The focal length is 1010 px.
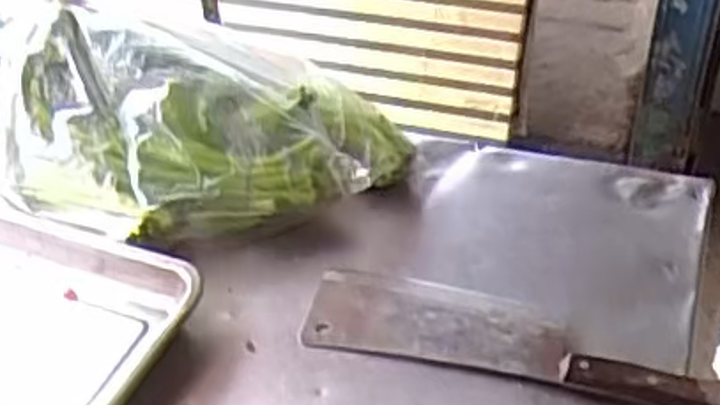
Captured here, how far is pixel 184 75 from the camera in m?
0.937

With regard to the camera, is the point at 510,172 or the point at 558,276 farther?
the point at 510,172

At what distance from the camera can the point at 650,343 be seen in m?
0.814

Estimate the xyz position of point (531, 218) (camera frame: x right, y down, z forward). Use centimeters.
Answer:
(16.5, 1.5, 96.2)

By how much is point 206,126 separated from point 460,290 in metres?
0.279

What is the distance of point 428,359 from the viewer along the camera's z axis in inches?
32.77

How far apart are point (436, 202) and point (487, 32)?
0.598 m

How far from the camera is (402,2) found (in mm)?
1523

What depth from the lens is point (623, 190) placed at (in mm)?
985

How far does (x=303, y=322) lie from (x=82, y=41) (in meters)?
0.348

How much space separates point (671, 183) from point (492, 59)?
1.890ft

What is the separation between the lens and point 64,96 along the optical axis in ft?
3.076

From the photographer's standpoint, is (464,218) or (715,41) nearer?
(464,218)

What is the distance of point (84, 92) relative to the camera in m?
0.940

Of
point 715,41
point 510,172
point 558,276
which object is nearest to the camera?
point 558,276

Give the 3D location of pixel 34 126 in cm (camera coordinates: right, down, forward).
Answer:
(-29.9, -7.0, 94.0)

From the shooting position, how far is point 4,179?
0.963 m

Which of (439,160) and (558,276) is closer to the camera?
(558,276)

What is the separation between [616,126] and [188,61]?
4.383 feet

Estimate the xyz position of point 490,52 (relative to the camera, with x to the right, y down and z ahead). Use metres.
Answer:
(0.200, -0.229, 1.520)

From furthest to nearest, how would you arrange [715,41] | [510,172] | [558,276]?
[715,41] → [510,172] → [558,276]

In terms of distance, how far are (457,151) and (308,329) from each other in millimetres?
296

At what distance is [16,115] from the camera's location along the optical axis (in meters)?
0.941
